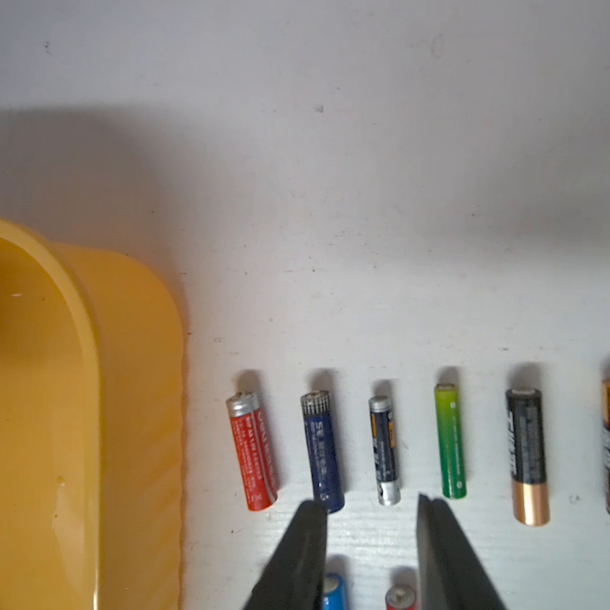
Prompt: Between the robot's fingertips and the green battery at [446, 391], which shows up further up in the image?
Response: the green battery at [446, 391]

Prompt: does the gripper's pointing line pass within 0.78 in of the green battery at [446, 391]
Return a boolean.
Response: false

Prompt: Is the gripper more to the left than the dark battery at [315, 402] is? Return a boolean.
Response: false

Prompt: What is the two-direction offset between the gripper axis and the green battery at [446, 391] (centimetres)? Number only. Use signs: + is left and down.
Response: [-3.2, 2.3]

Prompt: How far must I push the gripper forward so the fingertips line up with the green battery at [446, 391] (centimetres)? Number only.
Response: 7.0

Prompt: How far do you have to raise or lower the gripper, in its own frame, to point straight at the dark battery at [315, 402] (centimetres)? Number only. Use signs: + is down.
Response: 3.1

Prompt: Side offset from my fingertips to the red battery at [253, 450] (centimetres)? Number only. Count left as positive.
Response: 5.0

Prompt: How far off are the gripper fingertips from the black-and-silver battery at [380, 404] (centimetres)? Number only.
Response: 7.9

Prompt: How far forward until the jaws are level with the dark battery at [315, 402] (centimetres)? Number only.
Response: 7.3

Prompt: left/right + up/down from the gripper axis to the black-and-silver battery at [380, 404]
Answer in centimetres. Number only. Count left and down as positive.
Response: [-0.6, 3.1]

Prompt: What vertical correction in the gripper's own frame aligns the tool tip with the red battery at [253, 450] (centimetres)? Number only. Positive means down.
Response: 5.4

